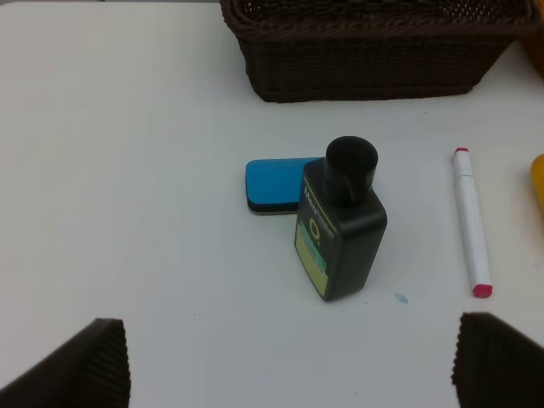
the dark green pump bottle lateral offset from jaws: 4.0 cm right
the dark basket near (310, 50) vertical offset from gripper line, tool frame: 2.4 cm up
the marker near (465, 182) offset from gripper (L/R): 16.7 cm right
